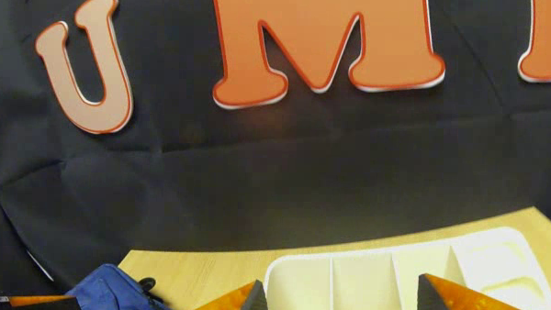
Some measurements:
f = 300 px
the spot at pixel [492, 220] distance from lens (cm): 52.5
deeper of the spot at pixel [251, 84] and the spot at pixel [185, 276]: spot at pixel [185, 276]
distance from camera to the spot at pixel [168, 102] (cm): 46.4
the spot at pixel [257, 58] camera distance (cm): 40.1
